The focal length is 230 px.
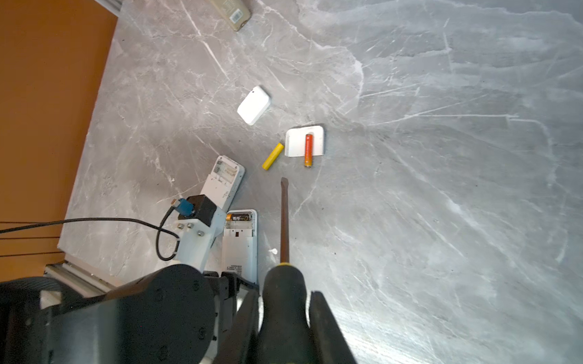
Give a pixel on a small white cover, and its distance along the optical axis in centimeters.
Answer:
(254, 105), 36.5 centimeters

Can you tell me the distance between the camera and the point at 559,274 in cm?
20.8

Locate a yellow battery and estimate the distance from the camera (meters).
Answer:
(273, 156), 0.338 meters

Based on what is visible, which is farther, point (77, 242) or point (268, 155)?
point (77, 242)

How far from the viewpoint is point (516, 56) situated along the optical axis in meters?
0.241

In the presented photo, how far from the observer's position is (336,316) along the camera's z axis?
279 mm

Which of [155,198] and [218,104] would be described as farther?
[155,198]

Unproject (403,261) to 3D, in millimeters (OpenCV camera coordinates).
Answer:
(119, 79, 258)

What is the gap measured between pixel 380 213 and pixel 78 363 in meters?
0.264

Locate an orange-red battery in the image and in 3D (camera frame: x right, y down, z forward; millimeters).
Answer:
[308,150], at (22, -41, 314)

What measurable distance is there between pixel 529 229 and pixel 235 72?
0.435 m

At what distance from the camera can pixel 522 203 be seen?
0.735ft

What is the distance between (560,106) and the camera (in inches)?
8.74

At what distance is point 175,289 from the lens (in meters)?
0.147

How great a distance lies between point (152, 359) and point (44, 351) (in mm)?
52

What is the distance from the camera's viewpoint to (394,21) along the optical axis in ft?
0.986

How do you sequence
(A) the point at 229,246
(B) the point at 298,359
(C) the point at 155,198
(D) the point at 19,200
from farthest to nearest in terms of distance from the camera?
1. (D) the point at 19,200
2. (C) the point at 155,198
3. (A) the point at 229,246
4. (B) the point at 298,359

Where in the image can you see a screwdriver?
(284, 213)

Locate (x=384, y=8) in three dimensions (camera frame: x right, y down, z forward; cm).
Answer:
(12.5, -22.0, 30.9)

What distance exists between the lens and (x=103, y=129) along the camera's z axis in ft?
1.930

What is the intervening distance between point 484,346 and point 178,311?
0.263 m
